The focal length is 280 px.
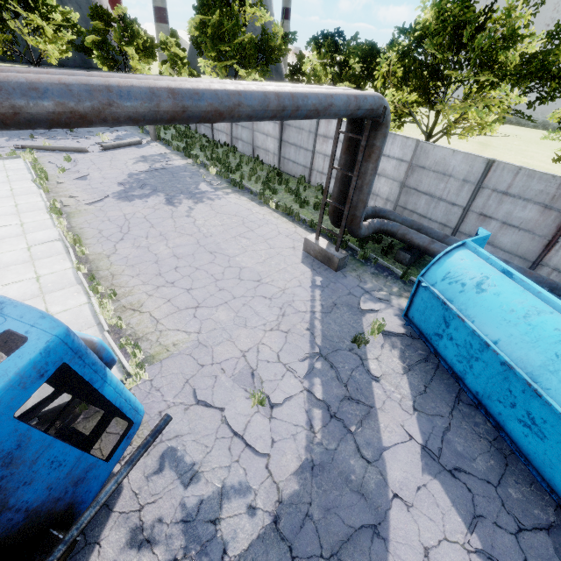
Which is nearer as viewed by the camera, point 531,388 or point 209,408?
point 531,388

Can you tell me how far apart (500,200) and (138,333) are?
42.0 ft

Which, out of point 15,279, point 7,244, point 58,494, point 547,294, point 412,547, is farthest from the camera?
point 7,244

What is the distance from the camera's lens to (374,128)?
26.1 ft

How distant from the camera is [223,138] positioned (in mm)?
22672

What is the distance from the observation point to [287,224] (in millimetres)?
12711

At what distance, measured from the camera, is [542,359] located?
182 inches

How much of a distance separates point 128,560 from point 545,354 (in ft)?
23.4

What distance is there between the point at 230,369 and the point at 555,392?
5895 mm

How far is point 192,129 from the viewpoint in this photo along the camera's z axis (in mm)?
25938

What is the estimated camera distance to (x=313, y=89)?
590cm

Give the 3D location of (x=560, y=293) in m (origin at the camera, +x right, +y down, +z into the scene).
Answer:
(8.32, 0.38, 8.33)

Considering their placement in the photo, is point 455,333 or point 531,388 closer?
point 531,388

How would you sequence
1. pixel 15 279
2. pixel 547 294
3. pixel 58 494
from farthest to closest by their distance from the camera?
1. pixel 15 279
2. pixel 547 294
3. pixel 58 494

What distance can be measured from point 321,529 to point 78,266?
9221mm

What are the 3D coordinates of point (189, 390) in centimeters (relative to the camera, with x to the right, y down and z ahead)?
(-197, 239, 608)

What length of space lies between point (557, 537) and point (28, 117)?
32.5 feet

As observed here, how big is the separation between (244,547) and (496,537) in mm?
4066

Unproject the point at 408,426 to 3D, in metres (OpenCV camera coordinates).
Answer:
(2.68, 3.05, 5.86)

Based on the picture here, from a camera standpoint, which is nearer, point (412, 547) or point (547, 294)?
point (412, 547)

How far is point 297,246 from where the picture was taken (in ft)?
37.0

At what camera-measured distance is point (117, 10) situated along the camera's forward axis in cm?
2612

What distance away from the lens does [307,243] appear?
35.2 ft
